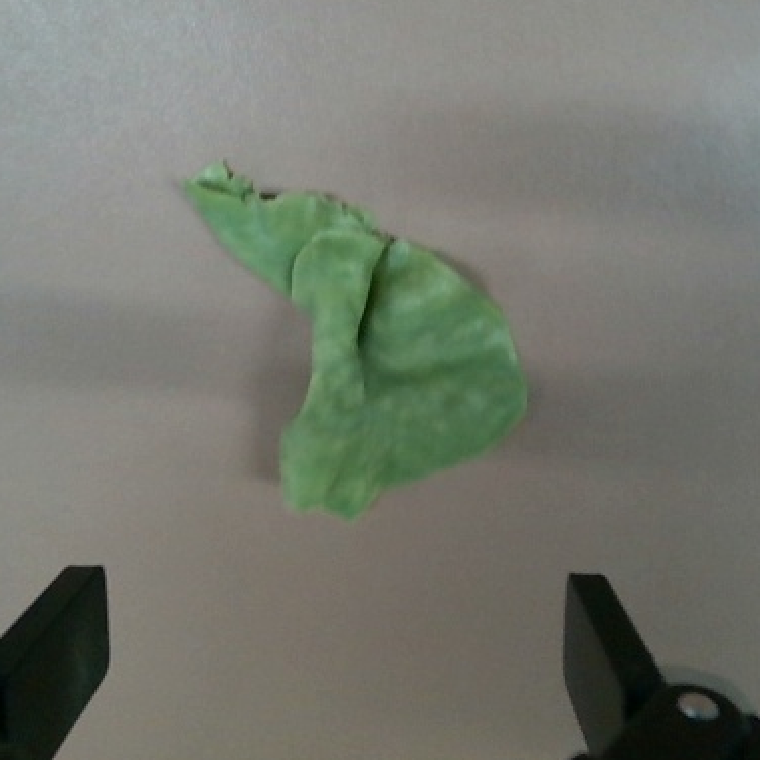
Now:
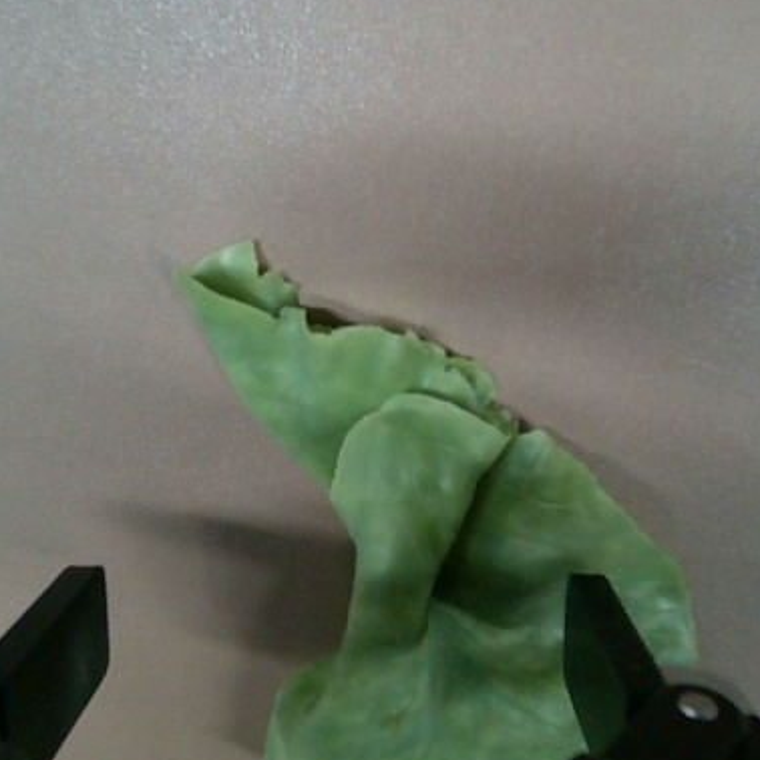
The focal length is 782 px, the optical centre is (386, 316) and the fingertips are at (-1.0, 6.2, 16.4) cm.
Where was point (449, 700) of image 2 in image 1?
[378, 396]
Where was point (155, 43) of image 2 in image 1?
[147, 55]
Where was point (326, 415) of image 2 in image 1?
[281, 250]
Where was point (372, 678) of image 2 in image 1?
[332, 388]
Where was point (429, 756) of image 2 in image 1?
[372, 431]
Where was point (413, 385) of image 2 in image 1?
[326, 223]
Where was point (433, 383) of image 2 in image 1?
[337, 221]
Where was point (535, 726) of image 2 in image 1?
[428, 405]
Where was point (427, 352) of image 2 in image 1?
[331, 205]
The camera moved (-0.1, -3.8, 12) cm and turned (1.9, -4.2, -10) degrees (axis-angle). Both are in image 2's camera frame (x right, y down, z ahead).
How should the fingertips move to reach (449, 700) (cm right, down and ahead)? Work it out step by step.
Match in image 1: (378, 396)
Lens distortion: small
Corrected for the turn = (378, 396) rotated by (-1.9, 4.2, 10) degrees = (419, 425)
Parallax in y = 425 - 700 = -275 px
Pixels from centre = 425 - 316 = 109 px
Depth = (focal length * move down - pixels from centre * move ahead) / parallax = (782 * (-3.8) - 109 * 12) / (-275) = (-2971.6 - 1308) / (-275) = -4279.6 / (-275) = 15.6 cm
Right of the camera = (x - centre x) * depth / focal length = (449 - 386) * 15.6 / 782 = 1.3 cm
Down from the camera = (y - centre y) * depth / focal length = (700 - 316) * 15.6 / 782 = 7.7 cm
From the fingertips = (right, down, depth) - fingertips = (1.3, 7.7, 15.6) - (-1.0, 6.2, 16.4) = (2.3, 1.5, -0.8) cm
Between the fingers? maybe
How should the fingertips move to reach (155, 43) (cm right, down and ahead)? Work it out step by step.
Match in image 1: (147, 55)
Lens distortion: small
Corrected for the turn = (147, 55) rotated by (-1.9, 4.2, 10) degrees = (255, 56)
Parallax in x = 255 - 155 = 100 px
Pixels from centre = 255 - 386 = -131 px
Depth = (focal length * move right - pixels from centre * move ahead) / parallax = (782 * (-0.1) - (-131) * 12) / 100 = (-78.2 - (-1572)) / 100 = 1493.8 / 100 = 14.9 cm
Right of the camera = (x - centre x) * depth / focal length = (155 - 386) * 14.9 / 782 = -4.4 cm
Down from the camera = (y - centre y) * depth / focal length = (43 - 316) * 14.9 / 782 = -5.2 cm
From the fingertips = (right, down, depth) - fingertips = (-4.4, -5.2, 14.9) - (-1.0, 6.2, 16.4) = (-3.4, -11.4, -1.5) cm
Between the fingers? no
